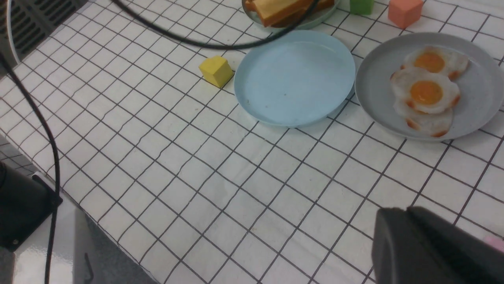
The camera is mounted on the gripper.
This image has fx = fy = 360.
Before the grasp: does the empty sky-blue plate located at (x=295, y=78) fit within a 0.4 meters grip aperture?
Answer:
yes
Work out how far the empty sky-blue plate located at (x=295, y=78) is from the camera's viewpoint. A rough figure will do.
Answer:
56 centimeters
